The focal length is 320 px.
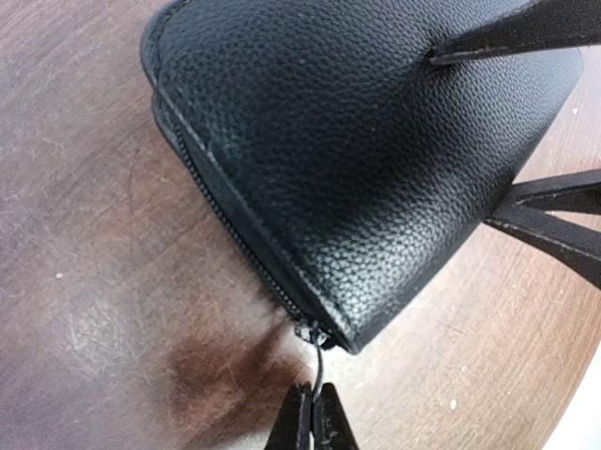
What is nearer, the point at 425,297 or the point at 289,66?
the point at 289,66

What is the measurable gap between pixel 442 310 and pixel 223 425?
0.09m

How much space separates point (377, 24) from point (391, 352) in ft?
0.37

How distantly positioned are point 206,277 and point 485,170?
0.09 meters

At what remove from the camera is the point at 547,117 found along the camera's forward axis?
10.2 cm

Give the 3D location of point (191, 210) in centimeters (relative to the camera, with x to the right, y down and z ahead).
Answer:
(-3.5, -0.7, 8.9)

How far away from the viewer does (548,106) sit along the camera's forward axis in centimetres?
10.3

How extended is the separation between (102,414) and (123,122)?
96mm

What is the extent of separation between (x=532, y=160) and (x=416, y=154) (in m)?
0.12

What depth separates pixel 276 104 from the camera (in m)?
0.07

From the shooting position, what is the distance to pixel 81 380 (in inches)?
3.02

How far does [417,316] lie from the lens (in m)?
0.12

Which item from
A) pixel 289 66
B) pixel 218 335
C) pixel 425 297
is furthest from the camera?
pixel 425 297

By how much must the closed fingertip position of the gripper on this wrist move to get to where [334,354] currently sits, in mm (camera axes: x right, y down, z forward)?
(8, -11, 11)

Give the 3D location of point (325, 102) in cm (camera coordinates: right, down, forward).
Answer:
(0.4, -3.3, 7.4)

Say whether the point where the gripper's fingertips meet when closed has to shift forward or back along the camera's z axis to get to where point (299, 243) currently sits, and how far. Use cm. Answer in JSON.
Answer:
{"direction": "back", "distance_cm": 2.0}

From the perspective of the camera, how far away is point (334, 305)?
0.07 meters

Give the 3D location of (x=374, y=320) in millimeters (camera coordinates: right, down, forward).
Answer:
(17, 22, 79)

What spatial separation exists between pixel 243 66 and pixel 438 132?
0.06 m

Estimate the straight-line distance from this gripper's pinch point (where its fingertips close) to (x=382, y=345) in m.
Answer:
0.03

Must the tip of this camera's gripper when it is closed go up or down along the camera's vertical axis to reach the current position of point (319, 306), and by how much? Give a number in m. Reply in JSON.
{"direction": "up", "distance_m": 0.036}

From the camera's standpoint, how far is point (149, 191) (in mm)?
85

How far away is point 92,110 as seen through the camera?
0.08 metres

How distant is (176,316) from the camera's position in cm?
8.8

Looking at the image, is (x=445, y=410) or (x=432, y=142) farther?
(x=445, y=410)

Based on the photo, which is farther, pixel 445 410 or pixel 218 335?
pixel 445 410

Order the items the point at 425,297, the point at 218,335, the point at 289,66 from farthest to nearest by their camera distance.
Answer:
the point at 425,297 → the point at 218,335 → the point at 289,66
